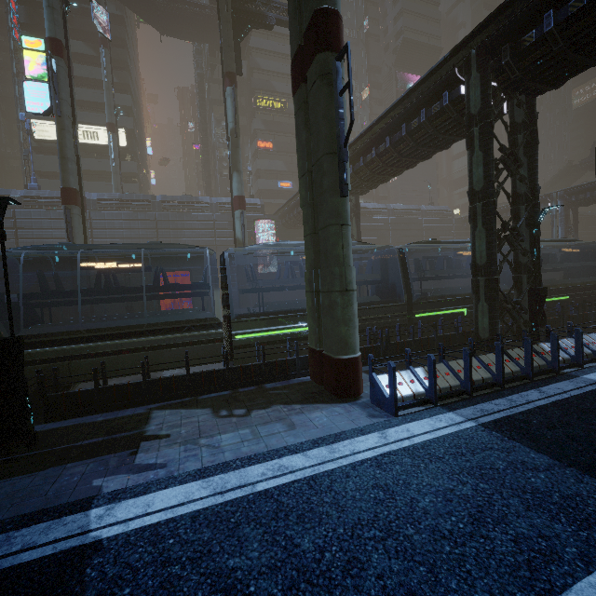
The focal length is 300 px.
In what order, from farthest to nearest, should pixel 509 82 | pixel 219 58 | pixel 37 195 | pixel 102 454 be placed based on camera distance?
pixel 219 58 → pixel 37 195 → pixel 509 82 → pixel 102 454

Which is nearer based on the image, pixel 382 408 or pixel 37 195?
pixel 382 408

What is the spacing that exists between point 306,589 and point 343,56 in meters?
10.0

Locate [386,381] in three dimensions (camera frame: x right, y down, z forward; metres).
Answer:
(2.30, 2.16, 7.72)

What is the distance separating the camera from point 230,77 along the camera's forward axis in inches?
864

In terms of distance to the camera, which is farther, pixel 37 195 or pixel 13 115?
pixel 13 115

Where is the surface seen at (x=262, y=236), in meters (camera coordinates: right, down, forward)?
(-4.19, -7.23, 34.81)

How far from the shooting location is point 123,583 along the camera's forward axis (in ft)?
11.1

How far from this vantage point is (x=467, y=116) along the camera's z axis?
12.1 metres

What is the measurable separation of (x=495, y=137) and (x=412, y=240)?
33224mm

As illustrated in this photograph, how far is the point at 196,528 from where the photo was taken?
4.09m

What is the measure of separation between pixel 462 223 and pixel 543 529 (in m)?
51.0

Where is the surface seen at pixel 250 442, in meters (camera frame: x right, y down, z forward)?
(-1.01, 3.04, 6.27)

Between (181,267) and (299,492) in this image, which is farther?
(181,267)

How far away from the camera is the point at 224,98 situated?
74.8 feet

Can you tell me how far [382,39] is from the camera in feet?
188

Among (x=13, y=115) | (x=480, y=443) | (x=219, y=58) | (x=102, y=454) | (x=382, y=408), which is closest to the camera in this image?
(x=480, y=443)

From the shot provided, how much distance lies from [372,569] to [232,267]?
33.2 meters

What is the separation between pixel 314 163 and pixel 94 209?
1215 inches

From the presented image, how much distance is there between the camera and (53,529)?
13.9ft

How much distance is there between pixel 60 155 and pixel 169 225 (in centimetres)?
1391

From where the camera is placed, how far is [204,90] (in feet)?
148

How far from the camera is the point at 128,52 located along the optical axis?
141 ft
